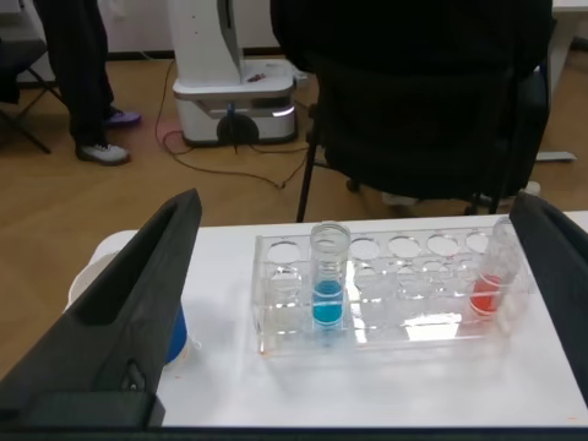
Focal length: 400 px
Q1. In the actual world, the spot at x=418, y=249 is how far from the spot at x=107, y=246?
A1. approximately 14.1 inches

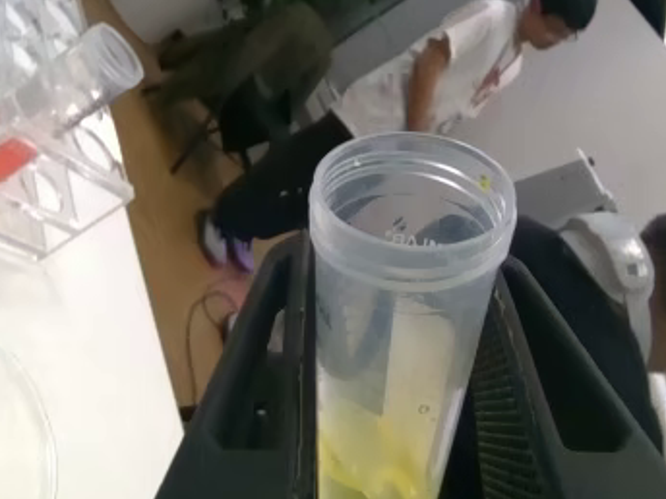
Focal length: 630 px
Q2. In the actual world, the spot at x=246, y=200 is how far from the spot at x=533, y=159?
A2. approximately 60.4 inches

